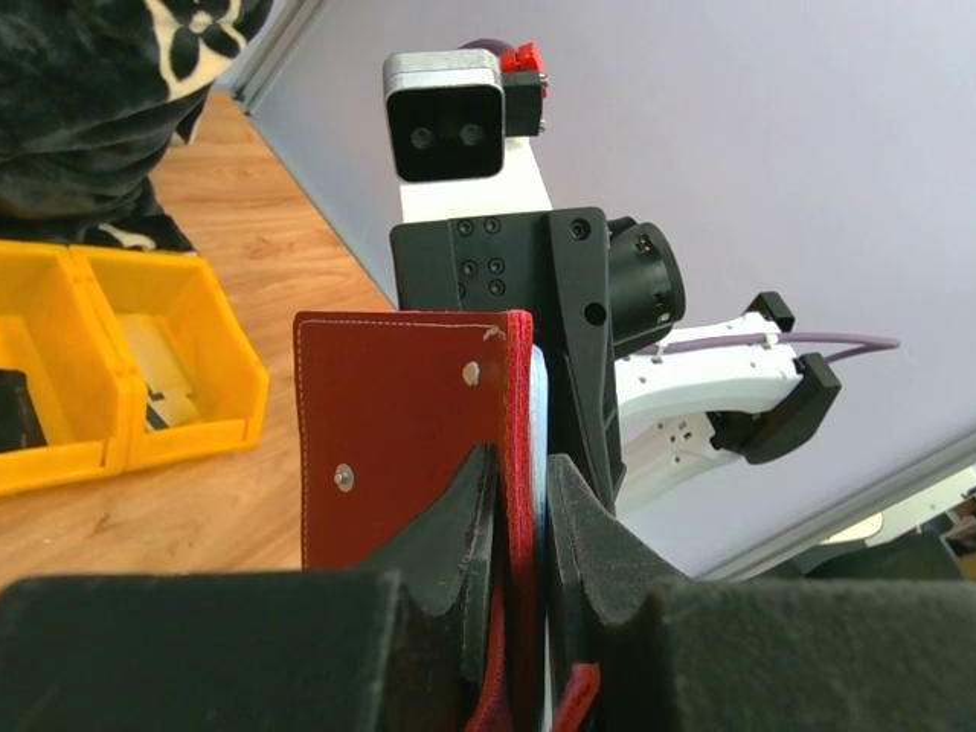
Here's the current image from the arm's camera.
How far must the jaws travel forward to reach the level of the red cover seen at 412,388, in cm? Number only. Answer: 1.0
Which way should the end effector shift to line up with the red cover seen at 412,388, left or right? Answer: left
